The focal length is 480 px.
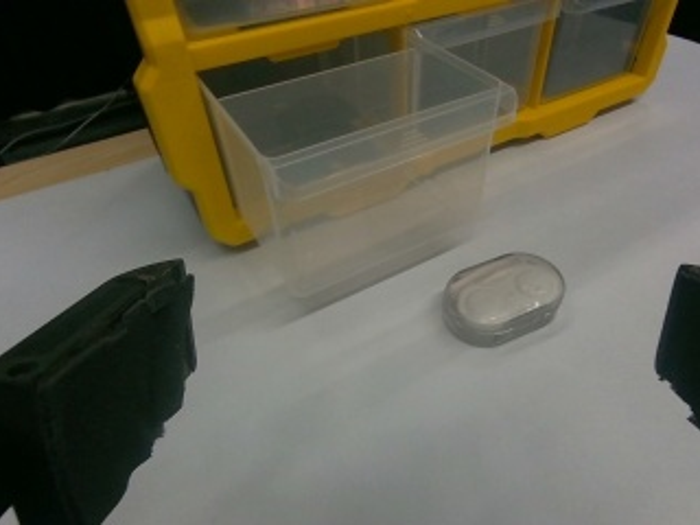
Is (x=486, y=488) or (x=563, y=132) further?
(x=563, y=132)

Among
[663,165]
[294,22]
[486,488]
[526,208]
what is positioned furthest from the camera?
[663,165]

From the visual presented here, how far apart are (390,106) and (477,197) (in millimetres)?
72

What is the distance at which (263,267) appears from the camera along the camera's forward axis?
28.5 cm

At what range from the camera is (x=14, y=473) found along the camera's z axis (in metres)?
0.060

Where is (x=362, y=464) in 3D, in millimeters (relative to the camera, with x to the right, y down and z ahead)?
(5, 83, 195)

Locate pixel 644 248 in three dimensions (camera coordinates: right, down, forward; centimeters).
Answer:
(17.6, -0.8, 27.2)

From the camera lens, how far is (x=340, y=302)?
0.261 meters

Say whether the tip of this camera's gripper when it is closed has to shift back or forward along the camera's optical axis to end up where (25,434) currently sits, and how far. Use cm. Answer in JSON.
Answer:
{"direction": "back", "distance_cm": 5.5}

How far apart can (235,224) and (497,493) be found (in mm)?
191

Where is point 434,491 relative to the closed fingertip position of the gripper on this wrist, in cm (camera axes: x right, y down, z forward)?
(1.6, 8.3, 7.2)

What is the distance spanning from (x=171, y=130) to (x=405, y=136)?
0.112 meters

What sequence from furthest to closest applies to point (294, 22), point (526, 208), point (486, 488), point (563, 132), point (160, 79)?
point (563, 132) > point (526, 208) > point (294, 22) > point (160, 79) > point (486, 488)

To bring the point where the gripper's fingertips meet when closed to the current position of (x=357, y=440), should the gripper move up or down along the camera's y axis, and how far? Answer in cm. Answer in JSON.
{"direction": "down", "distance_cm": 6.9}

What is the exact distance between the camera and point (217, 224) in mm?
271

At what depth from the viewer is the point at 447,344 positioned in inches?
9.24

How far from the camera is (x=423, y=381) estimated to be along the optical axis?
22.0 centimetres

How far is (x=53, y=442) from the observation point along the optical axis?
59 millimetres

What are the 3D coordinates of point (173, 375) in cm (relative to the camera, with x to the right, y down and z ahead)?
(-2.9, 1.9, 8.1)

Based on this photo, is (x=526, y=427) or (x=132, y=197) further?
(x=132, y=197)

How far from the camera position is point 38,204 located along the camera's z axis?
347mm

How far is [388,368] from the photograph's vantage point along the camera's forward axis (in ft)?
0.746

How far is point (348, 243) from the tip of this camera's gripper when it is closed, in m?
0.116

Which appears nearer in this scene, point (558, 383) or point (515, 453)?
point (515, 453)

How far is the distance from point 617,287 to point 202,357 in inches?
8.81

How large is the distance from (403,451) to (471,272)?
96 millimetres

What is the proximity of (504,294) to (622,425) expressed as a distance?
7.6 cm
